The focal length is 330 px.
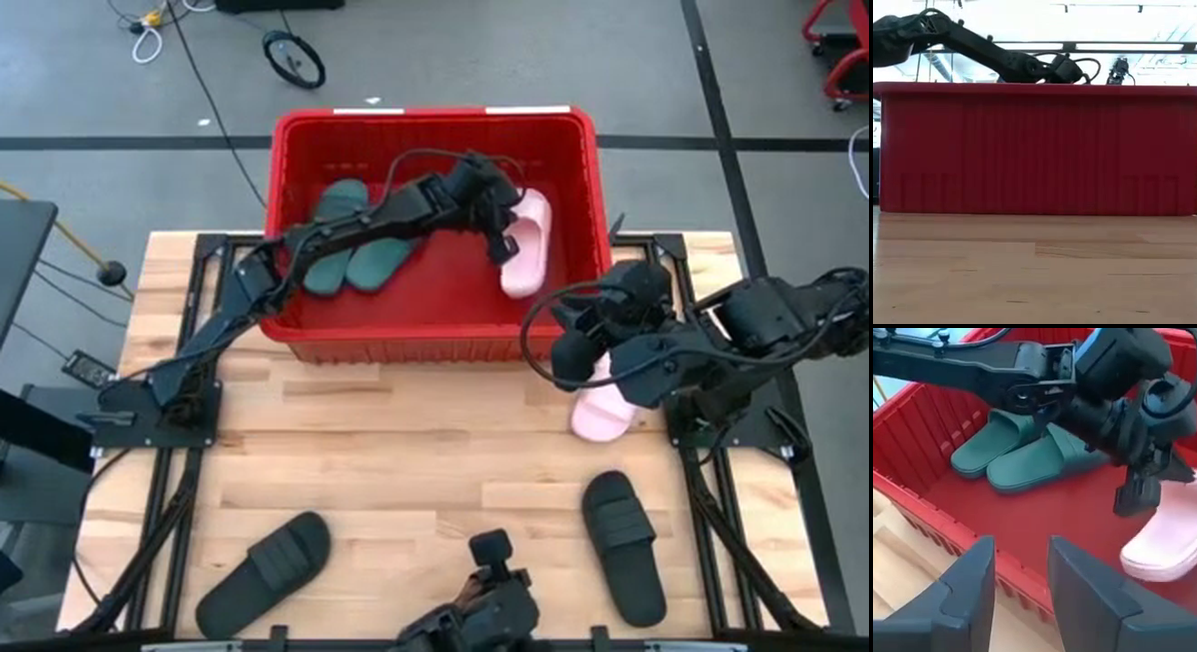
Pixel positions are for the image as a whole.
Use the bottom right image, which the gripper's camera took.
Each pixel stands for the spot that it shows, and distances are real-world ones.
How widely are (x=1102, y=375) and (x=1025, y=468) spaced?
1.024 feet

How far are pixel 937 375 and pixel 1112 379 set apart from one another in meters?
0.181

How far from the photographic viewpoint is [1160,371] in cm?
32.4

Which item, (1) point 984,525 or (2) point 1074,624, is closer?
(2) point 1074,624

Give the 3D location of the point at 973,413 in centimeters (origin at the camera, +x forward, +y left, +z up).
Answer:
(67.4, 12.8, 15.5)

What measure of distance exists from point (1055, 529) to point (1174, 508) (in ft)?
0.603

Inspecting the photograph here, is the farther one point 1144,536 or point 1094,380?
point 1144,536

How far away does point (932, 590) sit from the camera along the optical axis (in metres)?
0.068

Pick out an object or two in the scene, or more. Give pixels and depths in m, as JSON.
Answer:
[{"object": "pale pink slide", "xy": [1192, 525], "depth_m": 0.466}]

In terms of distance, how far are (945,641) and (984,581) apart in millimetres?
38

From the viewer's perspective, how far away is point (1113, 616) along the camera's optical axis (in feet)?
0.218

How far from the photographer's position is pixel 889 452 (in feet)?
1.761

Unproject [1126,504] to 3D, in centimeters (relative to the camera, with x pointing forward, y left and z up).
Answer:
(38.6, -10.0, -1.6)

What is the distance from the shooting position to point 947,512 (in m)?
0.611

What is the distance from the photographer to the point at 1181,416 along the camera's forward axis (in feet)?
1.157

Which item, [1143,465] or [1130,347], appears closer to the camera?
[1130,347]

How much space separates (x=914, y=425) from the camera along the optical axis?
1.832ft

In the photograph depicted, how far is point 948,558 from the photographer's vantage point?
1.850 ft
